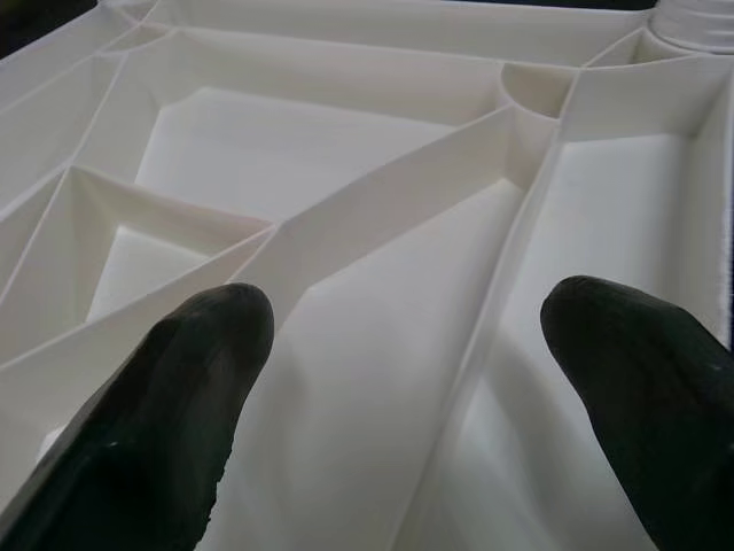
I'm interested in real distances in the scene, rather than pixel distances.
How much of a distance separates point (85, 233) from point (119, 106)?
3.15 inches

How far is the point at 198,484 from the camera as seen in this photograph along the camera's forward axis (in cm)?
6.7

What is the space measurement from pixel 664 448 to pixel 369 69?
0.20 meters

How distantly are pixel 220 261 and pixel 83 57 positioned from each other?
184 mm

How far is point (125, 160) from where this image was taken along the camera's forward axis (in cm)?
20.8

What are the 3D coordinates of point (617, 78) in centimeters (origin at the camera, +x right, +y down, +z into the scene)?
(9.1, -7.3, 17.3)

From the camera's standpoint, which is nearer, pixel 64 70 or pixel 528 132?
pixel 528 132

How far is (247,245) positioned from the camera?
0.14m

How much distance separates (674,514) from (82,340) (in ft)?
0.43

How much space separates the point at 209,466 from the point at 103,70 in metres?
0.24

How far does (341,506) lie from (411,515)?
1.7 centimetres

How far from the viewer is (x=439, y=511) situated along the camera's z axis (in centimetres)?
10.6

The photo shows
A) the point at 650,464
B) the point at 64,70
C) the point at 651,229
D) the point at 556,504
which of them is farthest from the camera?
the point at 64,70

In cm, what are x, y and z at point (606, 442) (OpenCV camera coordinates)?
(4.0, 2.8, 7.9)

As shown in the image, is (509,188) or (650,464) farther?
(509,188)

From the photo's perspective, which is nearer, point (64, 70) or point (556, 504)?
point (556, 504)

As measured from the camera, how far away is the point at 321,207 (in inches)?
6.18

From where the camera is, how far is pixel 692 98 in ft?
0.56

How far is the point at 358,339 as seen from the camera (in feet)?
0.47

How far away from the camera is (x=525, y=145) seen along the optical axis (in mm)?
175

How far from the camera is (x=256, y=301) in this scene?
9.4cm

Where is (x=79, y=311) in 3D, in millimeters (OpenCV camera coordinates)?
(-100, 13, 160)

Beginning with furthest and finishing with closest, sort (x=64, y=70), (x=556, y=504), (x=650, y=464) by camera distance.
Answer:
(x=64, y=70)
(x=556, y=504)
(x=650, y=464)
